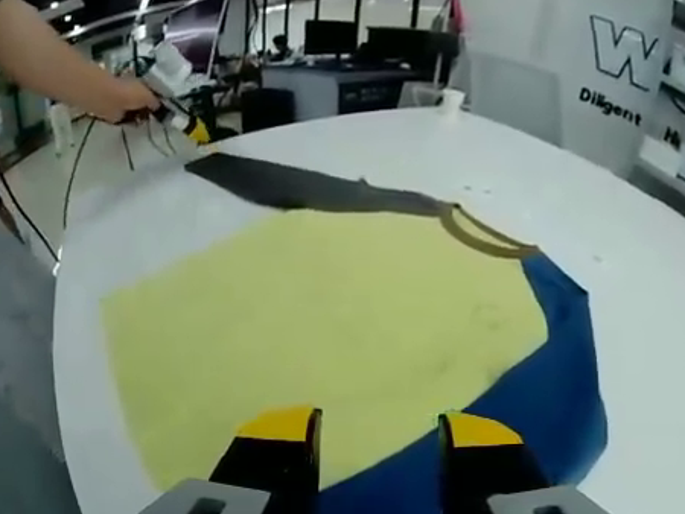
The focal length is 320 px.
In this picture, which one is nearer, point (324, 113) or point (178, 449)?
point (178, 449)

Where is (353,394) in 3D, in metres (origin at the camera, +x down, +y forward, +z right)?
(0.094, 0.208, 0.007)

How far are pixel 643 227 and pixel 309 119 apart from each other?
2.338 meters

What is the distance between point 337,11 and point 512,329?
5099mm

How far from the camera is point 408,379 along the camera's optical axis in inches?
8.52

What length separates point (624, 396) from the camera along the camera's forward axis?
183mm

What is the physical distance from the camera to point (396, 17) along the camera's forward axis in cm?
315.1

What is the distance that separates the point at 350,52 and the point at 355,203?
295.9 centimetres

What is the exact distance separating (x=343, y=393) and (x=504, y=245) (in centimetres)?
26.2

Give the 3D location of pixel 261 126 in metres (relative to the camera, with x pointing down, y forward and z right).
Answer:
(-1.142, 2.629, -0.734)

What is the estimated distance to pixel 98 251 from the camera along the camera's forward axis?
1.119 ft

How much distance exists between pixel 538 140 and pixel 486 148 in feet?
1.012

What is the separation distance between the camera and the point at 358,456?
173 mm

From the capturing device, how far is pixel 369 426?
0.189m

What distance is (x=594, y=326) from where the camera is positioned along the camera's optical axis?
0.822 feet

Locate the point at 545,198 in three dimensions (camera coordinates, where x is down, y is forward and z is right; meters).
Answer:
(-0.105, 0.474, 0.349)

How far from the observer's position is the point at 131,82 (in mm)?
379

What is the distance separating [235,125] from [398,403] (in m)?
3.757

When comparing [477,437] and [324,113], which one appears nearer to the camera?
[477,437]

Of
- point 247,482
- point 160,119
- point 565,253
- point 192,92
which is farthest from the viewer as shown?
point 192,92

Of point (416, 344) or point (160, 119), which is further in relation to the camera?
point (160, 119)

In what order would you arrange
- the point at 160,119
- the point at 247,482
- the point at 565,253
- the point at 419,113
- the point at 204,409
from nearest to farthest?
the point at 247,482 < the point at 204,409 < the point at 565,253 < the point at 160,119 < the point at 419,113

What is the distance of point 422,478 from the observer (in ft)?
0.515
